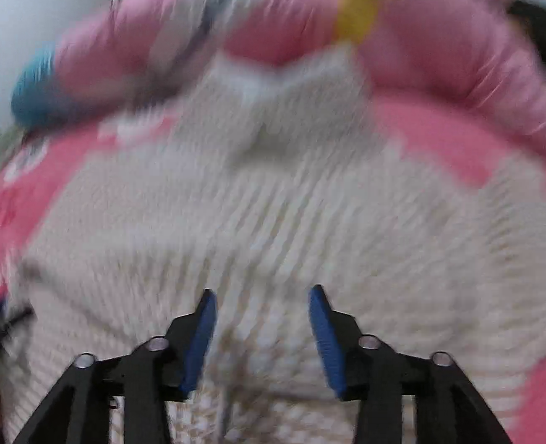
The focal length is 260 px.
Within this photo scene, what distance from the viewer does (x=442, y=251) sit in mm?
153

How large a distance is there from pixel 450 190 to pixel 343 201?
0.316ft

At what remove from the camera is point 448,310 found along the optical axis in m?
0.124

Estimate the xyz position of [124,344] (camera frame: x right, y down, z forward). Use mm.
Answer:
(-93, 77, 131)

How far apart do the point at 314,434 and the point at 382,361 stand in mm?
70

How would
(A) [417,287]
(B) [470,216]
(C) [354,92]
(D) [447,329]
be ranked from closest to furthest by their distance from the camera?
(D) [447,329] → (A) [417,287] → (B) [470,216] → (C) [354,92]

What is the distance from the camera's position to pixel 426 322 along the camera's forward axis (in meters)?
0.125

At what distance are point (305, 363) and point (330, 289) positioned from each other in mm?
47

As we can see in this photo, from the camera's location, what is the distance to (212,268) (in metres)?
0.160

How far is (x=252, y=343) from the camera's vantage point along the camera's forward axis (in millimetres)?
129

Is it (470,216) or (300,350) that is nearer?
(300,350)

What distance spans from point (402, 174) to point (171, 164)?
0.229 metres

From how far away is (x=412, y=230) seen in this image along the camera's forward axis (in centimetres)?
17.2

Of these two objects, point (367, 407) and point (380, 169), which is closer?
point (367, 407)

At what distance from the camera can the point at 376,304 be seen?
0.455ft

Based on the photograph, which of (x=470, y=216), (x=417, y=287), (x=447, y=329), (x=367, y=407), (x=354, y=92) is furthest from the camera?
(x=354, y=92)

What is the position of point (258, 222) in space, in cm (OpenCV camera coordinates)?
(-1.0, 0.0, 18.8)

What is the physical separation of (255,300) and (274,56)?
386mm

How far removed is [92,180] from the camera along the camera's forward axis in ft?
0.832

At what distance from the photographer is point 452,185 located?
0.597 feet

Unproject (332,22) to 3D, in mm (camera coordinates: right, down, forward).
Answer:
(86, -279, 277)

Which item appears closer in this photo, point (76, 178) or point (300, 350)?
point (300, 350)

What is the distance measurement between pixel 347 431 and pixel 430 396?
0.222 feet
